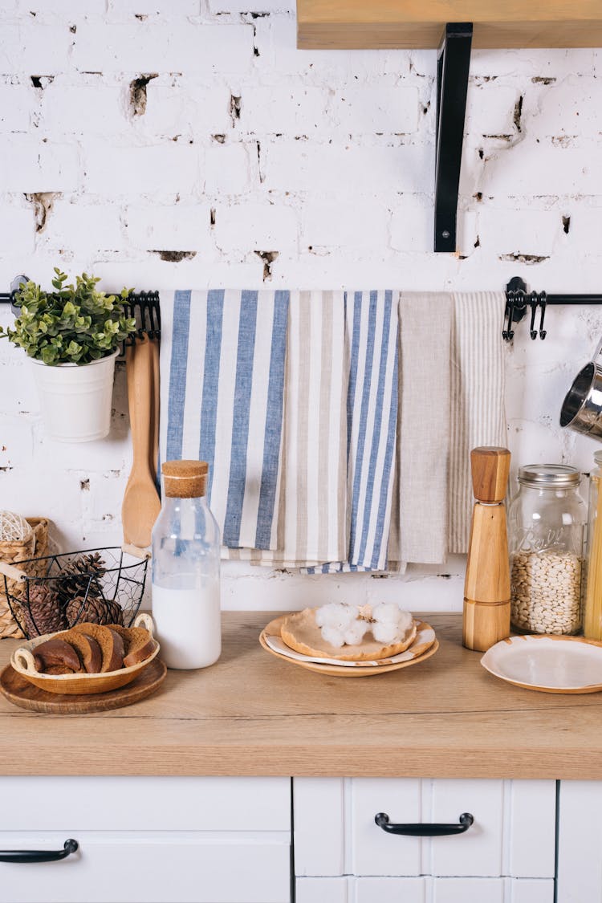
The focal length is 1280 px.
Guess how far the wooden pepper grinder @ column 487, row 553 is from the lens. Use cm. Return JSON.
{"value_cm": 158.7}
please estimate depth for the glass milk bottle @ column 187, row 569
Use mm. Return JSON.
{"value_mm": 1560}
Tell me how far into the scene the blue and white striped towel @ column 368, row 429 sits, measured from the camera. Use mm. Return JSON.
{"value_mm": 1683}
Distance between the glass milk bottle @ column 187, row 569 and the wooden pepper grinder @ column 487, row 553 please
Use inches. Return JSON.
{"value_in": 14.6}
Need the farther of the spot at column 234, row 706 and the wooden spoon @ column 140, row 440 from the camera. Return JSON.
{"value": "wooden spoon @ column 140, row 440"}
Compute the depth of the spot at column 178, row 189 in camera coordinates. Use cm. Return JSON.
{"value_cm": 169.3}
